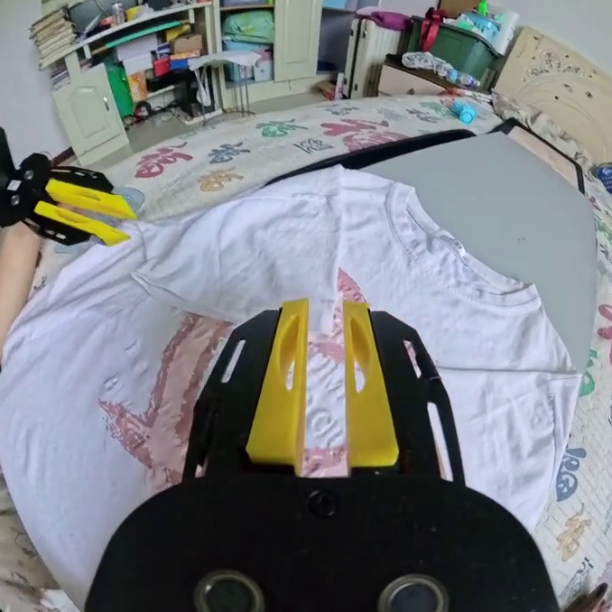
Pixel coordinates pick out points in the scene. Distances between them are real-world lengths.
### What is the direct line distance between point (146, 350) and point (315, 115)?
around 68.8 cm

### Range to point (502, 409)?
around 20.2 cm

### I'd like the distance from the camera to point (487, 161).
around 50.5 cm

